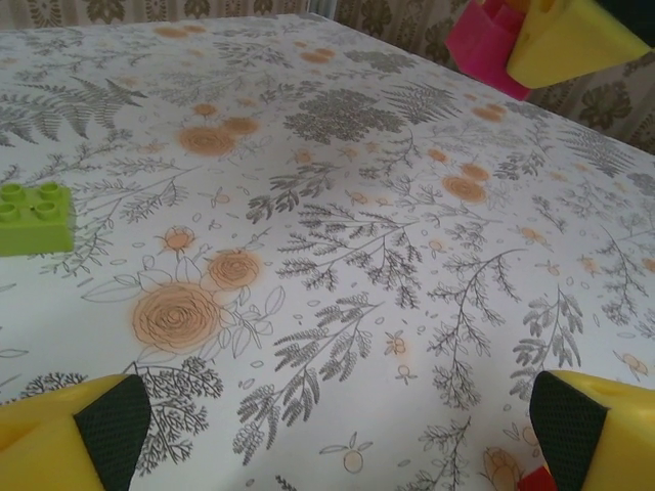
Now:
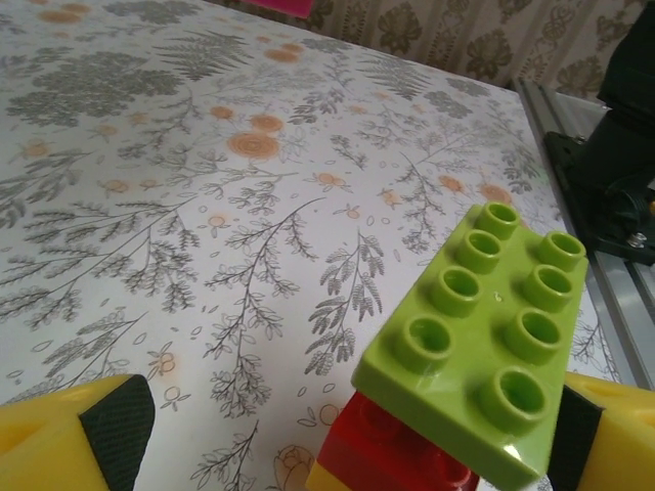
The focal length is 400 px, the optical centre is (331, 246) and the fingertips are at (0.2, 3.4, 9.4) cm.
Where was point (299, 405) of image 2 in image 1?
[504, 418]
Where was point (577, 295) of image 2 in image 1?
out of view
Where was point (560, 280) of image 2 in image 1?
out of view
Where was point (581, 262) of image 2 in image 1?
out of view
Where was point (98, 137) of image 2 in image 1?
[344, 156]
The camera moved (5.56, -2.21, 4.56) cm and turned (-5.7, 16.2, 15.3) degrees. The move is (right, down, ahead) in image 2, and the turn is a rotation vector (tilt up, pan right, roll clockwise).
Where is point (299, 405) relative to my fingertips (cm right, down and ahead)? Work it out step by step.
In image 1: (504, 418)
Lens distortion: small
Corrected for the turn = (504, 418) rotated by (5.7, -16.2, -15.3) degrees = (408, 329)
Shift in x = 408 - 299 = 109 px
Pixels from centre = 408 - 331 = 77 px
Depth = (focal length * move right - pixels from centre * move ahead) / shift = (400 * 5.56 - 77 * 4.56) / 109 = (2224 - 351.12) / 109 = 1872.88 / 109 = 17.2 cm
Right of the camera = (x - centre x) * depth / focal length = (299 - 331) * 17.2 / 400 = -1.4 cm
Down from the camera = (y - centre y) * depth / focal length = (405 - 246) * 17.2 / 400 = 6.8 cm
From the fingertips = (right, down, depth) - fingertips = (-1.4, 6.8, 17.2) - (0.2, 3.4, 9.4) = (-1.6, 3.4, 7.8) cm
If I closed now, would that point be between the fingertips? no
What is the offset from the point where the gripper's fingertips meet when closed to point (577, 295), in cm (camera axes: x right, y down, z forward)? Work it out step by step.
In image 1: out of view, so can't triangulate
Depth ~ 8.6 cm
Right of the camera = (x - centre x) * depth / focal length = (577 - 331) * 8.6 / 400 = 5.3 cm
Down from the camera = (y - centre y) * depth / focal length = (295 - 246) * 8.6 / 400 = 1.1 cm
From the fingertips = (right, down, depth) - fingertips = (5.3, 1.1, 8.6) - (0.2, 3.4, 9.4) = (5.1, -2.3, -0.8) cm
If I closed now, would that point be between the fingertips? no
